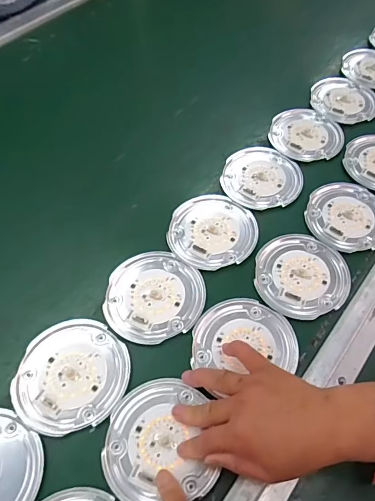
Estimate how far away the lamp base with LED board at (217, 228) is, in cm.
47.4
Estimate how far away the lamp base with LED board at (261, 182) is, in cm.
51.9
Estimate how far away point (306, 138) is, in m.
0.557
